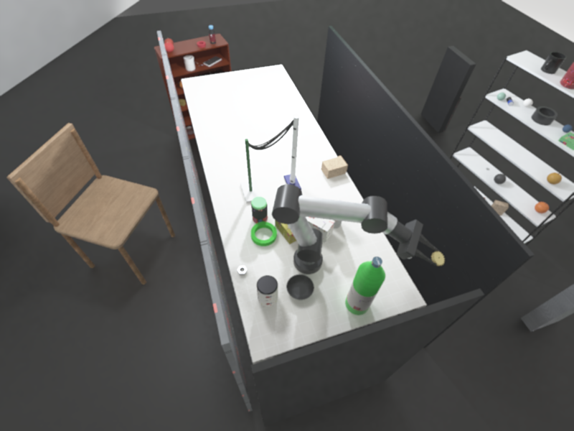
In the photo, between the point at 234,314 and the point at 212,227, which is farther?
the point at 212,227

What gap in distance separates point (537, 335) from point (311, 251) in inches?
68.57

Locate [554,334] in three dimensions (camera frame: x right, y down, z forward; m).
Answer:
(1.605, 0.713, 2.030)

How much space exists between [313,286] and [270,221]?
35.6 centimetres

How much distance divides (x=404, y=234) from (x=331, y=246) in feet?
1.102

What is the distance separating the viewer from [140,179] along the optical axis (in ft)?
8.857

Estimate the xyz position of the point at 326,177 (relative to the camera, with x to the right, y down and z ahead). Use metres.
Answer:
(0.191, -0.180, 1.619)

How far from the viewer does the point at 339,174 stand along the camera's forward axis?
162.8cm

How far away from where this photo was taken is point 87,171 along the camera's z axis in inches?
77.57

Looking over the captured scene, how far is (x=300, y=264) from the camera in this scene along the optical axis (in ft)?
4.239

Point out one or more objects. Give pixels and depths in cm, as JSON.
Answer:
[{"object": "bottle", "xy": [365, 286], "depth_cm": 104.0}, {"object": "can", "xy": [267, 290], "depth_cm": 114.2}, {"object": "box", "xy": [333, 167], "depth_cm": 158.8}]

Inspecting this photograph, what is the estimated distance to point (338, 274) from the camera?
1311mm

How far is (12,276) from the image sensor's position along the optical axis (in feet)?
7.092

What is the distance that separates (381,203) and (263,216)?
0.500 metres

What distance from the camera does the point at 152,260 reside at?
7.414 feet

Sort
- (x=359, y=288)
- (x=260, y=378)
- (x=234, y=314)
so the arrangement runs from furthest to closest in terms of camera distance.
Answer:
(x=234, y=314) > (x=359, y=288) > (x=260, y=378)

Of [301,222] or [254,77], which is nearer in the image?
[301,222]

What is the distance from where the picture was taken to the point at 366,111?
1.955m
